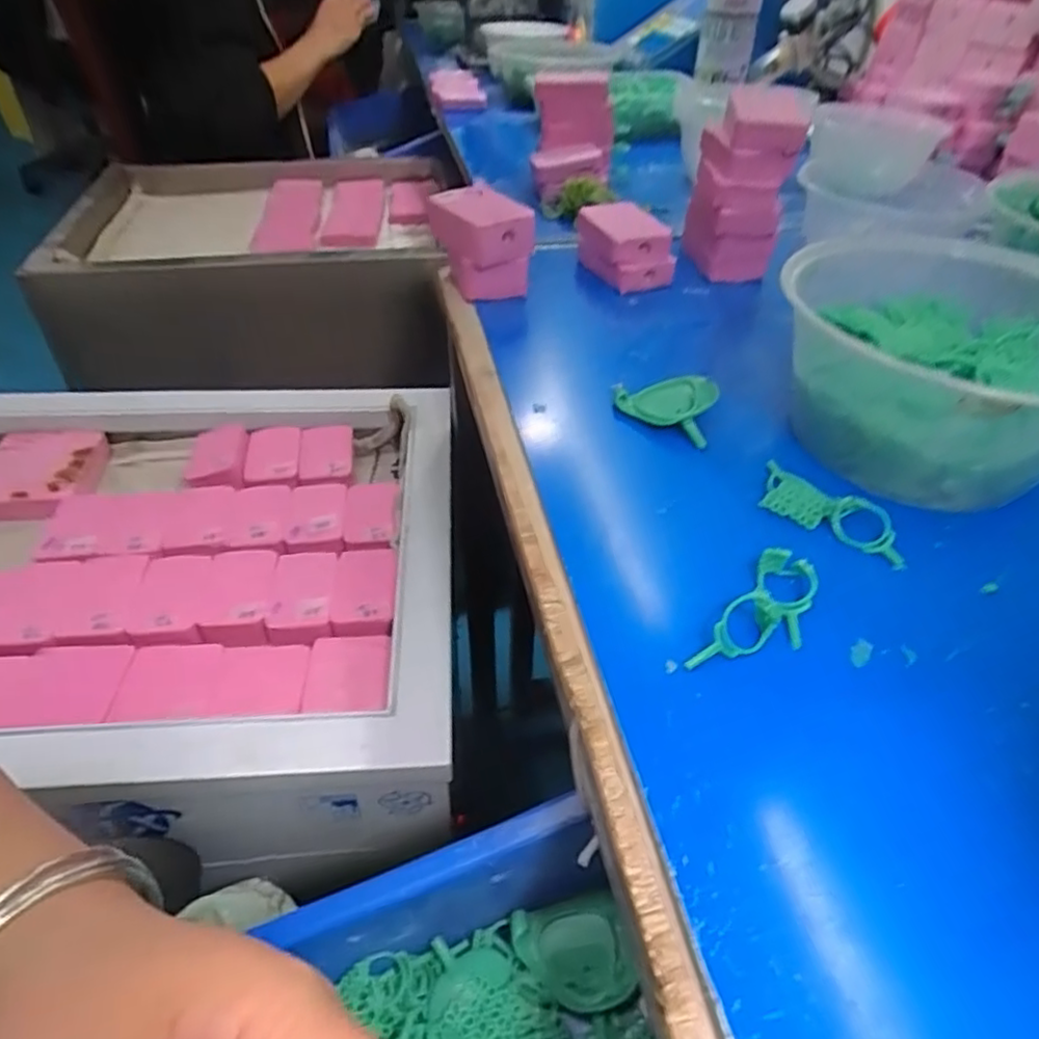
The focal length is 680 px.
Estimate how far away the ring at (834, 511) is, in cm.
31.1
